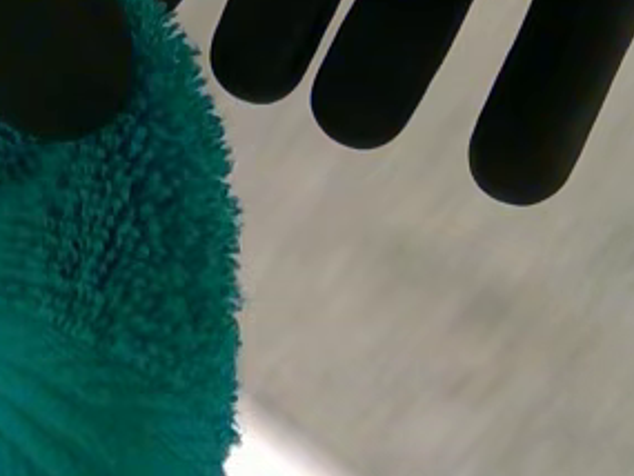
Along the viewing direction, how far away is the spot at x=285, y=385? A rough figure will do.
Roughly 25 in.

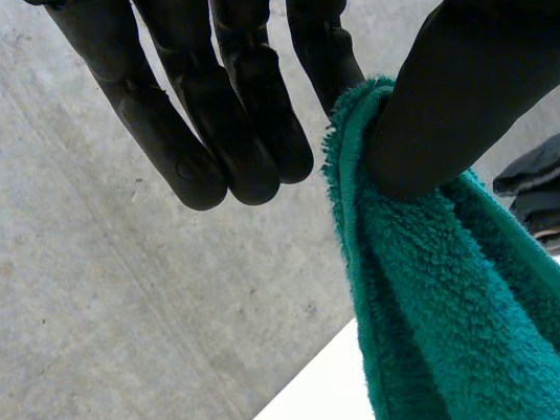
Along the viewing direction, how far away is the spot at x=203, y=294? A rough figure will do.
Roughly 26 in.

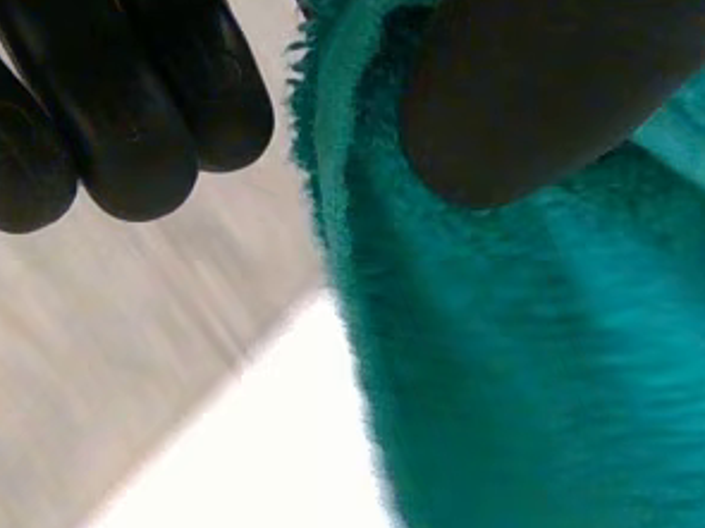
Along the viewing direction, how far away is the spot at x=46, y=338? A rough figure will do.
Roughly 24 in.

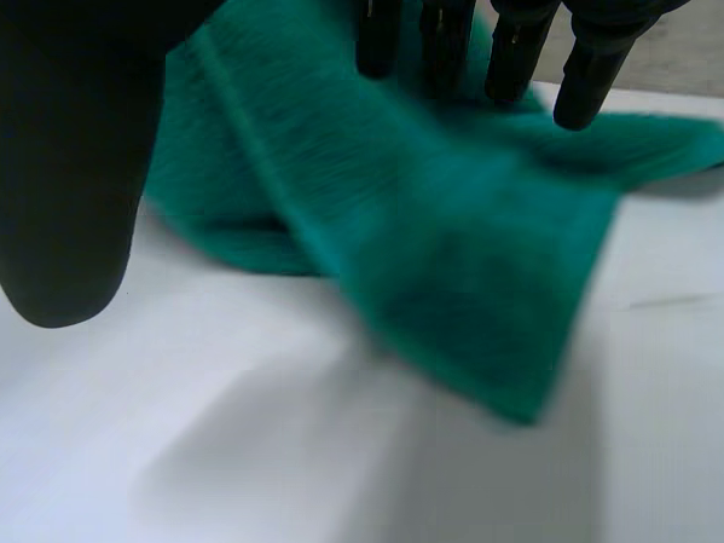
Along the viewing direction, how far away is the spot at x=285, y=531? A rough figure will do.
Roughly 6 in.

